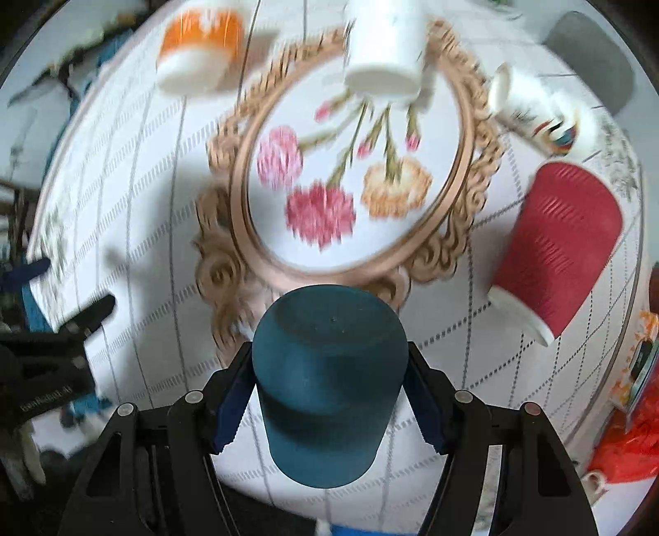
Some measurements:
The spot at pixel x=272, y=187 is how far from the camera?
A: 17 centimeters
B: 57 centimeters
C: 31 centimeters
A
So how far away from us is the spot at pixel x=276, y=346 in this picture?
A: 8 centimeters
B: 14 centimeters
A
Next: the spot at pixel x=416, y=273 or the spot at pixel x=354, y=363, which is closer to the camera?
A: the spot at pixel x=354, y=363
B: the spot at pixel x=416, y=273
A
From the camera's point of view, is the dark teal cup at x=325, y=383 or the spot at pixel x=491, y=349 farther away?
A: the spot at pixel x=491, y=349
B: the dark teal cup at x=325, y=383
A
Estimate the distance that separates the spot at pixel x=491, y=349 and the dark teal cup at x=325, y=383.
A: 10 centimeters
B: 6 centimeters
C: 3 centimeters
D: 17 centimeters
D
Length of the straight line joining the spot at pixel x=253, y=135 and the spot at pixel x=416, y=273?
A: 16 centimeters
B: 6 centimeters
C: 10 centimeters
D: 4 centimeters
A
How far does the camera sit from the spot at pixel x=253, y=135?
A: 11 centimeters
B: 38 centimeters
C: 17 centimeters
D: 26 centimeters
C
